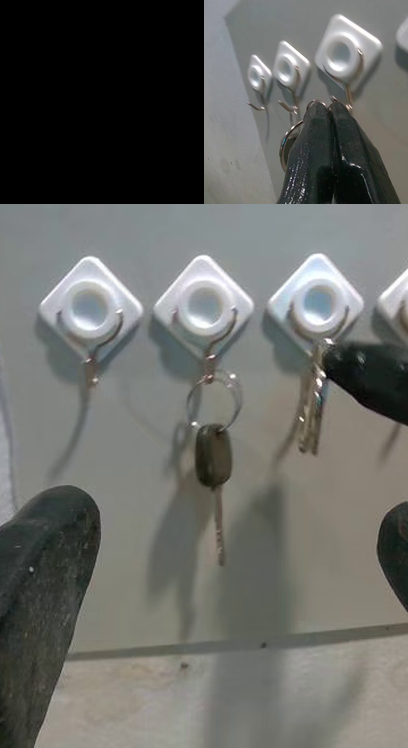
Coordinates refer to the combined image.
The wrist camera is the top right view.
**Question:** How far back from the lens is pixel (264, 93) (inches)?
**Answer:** The depth is 8in.

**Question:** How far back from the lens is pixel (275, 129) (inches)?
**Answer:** The depth is 9in.

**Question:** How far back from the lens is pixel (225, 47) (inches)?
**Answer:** The depth is 10in.

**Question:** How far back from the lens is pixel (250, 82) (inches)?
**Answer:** The depth is 8in.

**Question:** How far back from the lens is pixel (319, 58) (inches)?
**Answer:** The depth is 5in.

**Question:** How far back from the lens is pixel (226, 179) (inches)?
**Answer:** The depth is 19in.

